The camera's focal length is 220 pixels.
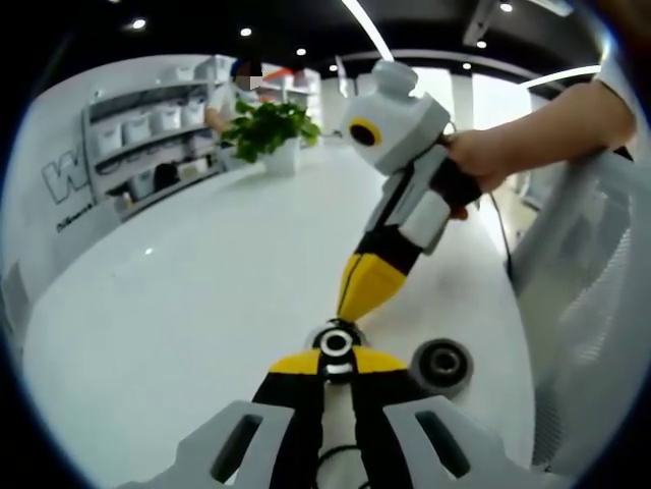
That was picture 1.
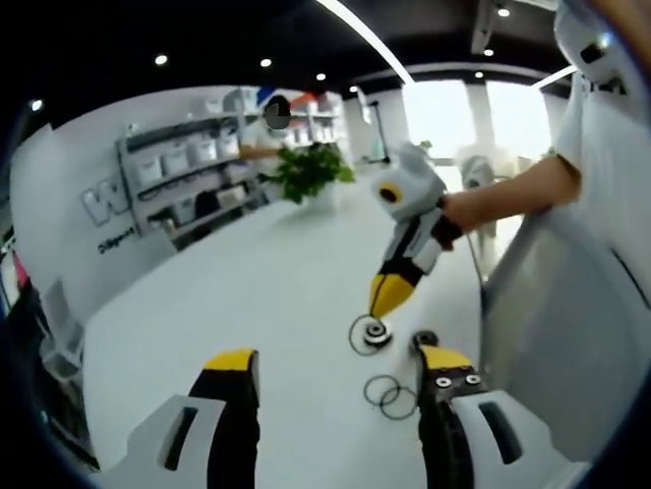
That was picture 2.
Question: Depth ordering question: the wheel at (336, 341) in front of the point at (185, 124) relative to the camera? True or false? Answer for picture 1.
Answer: True.

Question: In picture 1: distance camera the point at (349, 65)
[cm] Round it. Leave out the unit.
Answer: 376

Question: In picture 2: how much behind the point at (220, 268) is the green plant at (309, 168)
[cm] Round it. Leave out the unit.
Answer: 19

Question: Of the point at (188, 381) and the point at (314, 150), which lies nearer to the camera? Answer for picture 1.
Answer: point at (188, 381)

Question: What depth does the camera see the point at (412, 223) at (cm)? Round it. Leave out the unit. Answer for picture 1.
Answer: 12

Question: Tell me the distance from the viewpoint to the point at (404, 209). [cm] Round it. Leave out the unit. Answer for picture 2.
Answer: 24

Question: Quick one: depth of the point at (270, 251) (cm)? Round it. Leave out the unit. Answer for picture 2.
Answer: 67

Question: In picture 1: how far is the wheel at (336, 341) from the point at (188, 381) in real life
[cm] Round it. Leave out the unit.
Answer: 12

